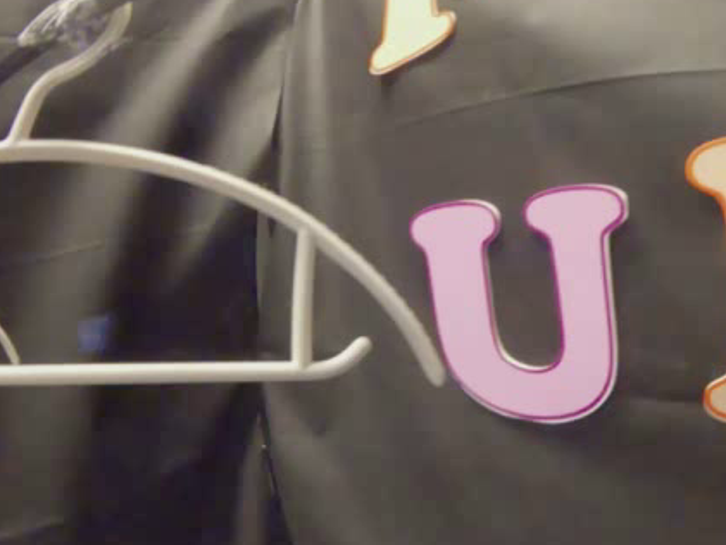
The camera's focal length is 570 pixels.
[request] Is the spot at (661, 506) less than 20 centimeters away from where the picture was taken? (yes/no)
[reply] No
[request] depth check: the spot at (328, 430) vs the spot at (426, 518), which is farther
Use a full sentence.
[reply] Of the spot at (328, 430) and the spot at (426, 518), the one with the larger depth is the spot at (328, 430).
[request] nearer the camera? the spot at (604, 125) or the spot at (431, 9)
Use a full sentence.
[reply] Checking the spot at (604, 125) against the spot at (431, 9), the one with less depth is the spot at (604, 125).
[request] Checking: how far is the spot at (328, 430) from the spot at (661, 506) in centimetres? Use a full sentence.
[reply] In the real scene, the spot at (328, 430) and the spot at (661, 506) are separated by 49.1 centimeters, point to point.
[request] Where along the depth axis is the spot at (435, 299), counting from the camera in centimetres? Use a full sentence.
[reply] As far as I can tell, the spot at (435, 299) is 68.4 centimeters from the camera.
